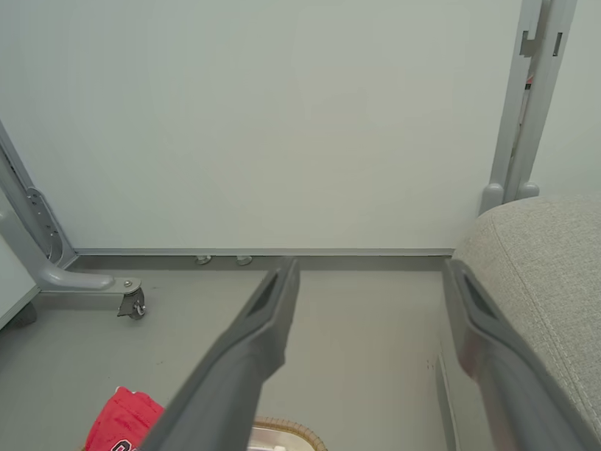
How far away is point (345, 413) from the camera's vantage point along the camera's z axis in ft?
1.725

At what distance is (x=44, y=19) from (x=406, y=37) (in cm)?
57.2

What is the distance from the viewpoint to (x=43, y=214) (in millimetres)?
826

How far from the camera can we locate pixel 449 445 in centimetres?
45.4

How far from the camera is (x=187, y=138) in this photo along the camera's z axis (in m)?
0.699

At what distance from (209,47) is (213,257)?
1.592 ft

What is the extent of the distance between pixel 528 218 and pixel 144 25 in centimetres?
62.6

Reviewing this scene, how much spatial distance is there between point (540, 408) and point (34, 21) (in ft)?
2.689

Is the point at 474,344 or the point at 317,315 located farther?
the point at 317,315

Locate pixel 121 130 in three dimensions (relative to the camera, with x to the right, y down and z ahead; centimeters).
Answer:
(-31.9, -17.1, 71.2)

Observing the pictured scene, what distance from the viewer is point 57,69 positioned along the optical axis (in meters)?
0.669

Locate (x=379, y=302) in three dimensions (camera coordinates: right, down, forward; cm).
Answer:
(16.0, 15.5, 70.8)

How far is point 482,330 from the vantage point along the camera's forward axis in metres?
0.076

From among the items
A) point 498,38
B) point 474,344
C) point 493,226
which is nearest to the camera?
point 474,344

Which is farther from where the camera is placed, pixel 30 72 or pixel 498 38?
pixel 30 72

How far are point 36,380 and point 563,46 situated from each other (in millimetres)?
1041

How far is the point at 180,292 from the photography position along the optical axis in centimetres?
82.9

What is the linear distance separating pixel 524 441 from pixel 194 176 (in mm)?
735

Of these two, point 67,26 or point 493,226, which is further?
point 67,26

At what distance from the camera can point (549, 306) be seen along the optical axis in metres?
0.259

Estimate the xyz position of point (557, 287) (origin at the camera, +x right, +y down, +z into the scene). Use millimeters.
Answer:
(211, 51, 266)

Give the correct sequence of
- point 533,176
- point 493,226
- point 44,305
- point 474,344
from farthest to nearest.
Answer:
1. point 44,305
2. point 533,176
3. point 493,226
4. point 474,344

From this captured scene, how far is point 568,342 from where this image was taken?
0.748 feet
